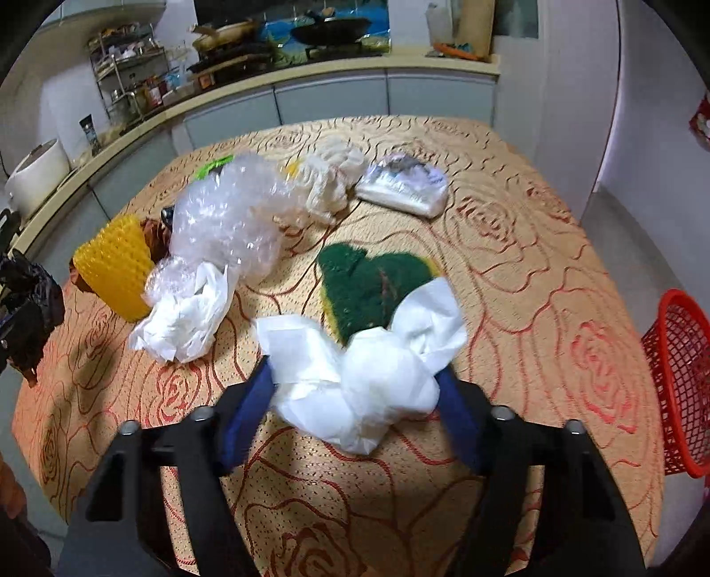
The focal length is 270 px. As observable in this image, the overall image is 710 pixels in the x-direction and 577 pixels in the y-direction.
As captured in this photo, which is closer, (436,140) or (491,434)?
(491,434)

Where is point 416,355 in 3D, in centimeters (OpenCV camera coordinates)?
(2.4, 2.4, 9.9)

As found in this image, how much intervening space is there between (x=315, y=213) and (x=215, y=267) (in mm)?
83

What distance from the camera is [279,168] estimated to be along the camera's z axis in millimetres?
152

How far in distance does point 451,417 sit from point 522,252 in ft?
0.490

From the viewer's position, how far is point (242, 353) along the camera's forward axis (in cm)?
14.8

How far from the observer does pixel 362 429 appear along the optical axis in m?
0.098

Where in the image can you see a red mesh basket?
[679, 381]

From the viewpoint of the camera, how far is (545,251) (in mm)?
174

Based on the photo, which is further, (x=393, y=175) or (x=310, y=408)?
(x=393, y=175)

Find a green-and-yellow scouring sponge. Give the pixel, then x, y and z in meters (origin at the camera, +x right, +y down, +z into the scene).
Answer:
[368,289], at (0.007, -0.001, 0.129)

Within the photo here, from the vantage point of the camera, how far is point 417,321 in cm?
10.4

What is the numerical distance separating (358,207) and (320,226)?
38mm

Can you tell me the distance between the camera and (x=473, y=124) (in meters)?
0.373

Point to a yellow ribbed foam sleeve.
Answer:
(113, 266)

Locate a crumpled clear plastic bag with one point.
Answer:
(226, 218)

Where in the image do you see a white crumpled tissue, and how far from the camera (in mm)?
(368, 377), 94 mm

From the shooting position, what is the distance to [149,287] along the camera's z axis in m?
0.149

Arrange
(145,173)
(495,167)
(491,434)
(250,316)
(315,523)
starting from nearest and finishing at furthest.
(491,434)
(315,523)
(250,316)
(495,167)
(145,173)

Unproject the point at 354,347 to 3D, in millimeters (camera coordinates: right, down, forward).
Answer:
(1, 21, 103)

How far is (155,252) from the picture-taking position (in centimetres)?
18.6

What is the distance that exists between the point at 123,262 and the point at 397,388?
0.609 feet
